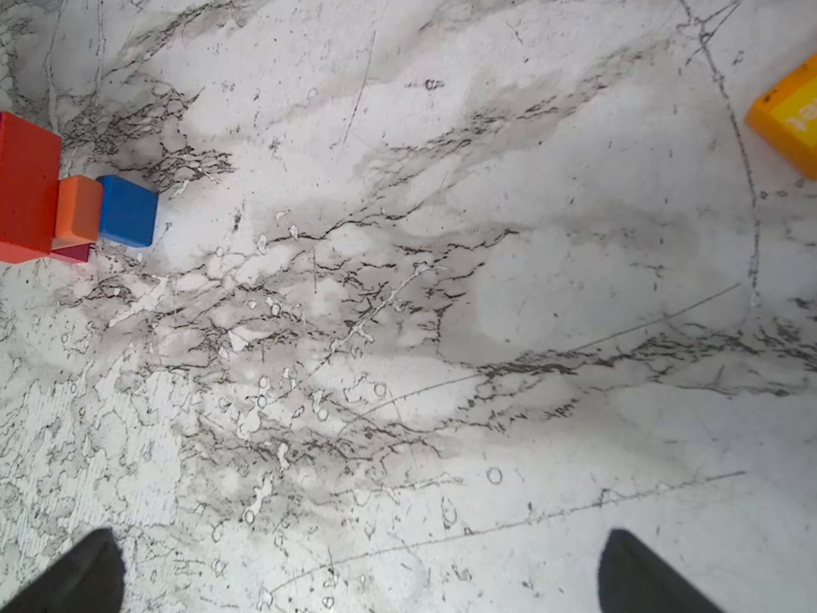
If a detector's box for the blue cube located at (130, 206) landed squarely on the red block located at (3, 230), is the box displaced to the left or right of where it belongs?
left
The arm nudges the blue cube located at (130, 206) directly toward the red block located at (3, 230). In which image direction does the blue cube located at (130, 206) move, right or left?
left
